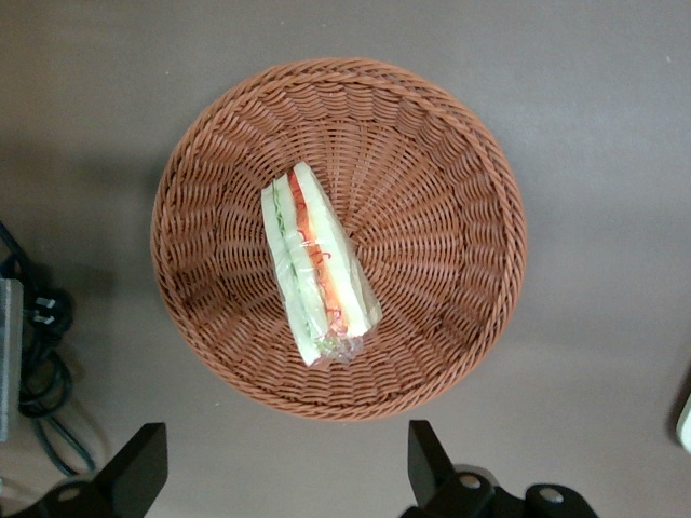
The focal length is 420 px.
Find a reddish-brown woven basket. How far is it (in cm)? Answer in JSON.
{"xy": [454, 162], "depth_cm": 32.8}
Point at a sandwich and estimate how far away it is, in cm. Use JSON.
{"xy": [319, 264], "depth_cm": 28.2}
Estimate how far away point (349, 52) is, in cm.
33.2
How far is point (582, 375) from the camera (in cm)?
40.9
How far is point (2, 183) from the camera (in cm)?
37.3
